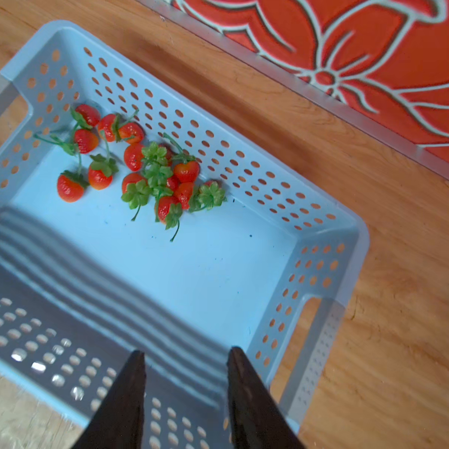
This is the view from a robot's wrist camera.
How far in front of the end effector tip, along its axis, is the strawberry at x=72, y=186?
17 centimetres

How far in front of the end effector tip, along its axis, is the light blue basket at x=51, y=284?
12 centimetres

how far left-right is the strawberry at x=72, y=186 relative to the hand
left 12 centimetres

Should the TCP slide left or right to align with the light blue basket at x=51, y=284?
left

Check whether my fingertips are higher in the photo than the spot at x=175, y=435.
yes

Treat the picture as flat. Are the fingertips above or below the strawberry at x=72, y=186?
below

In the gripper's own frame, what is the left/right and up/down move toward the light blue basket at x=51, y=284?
left 13 centimetres, down 7 centimetres

